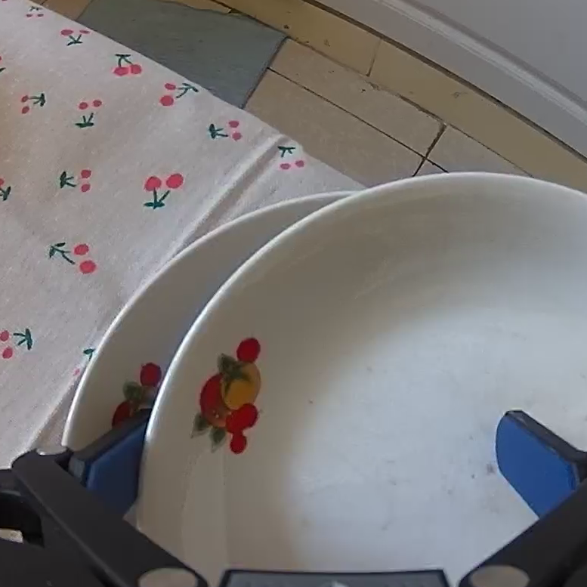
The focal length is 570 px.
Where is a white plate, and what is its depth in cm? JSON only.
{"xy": [417, 310], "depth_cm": 16.2}
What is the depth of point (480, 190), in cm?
15.6
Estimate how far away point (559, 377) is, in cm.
16.2
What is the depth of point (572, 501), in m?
0.08
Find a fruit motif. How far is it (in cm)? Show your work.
Pixel: (228, 395)
Opposite edges: (221, 445), (241, 340)
Apparent size = sqrt((241 - 221)^2 + (445 - 340)^2) = 107 px
True size: about 2.7 cm
Distance = focal length * true size / apparent size = 570 * 2.7 / 107 = 14.4 cm
